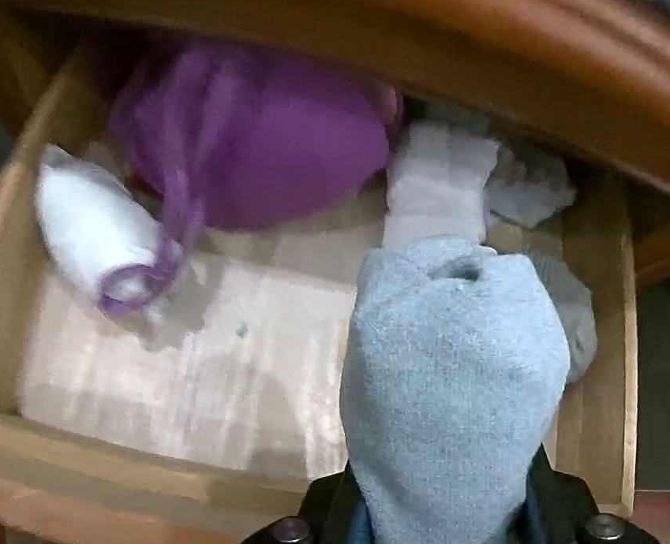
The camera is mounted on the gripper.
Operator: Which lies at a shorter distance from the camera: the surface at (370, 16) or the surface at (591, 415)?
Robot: surface at (370, 16)
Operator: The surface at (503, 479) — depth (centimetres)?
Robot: 8.3
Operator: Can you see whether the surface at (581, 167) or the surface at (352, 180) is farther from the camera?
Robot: surface at (581, 167)
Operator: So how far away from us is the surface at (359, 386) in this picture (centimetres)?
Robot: 9.2
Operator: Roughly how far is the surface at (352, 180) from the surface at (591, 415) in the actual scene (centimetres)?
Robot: 20.7
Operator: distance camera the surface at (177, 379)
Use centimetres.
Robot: 25.6
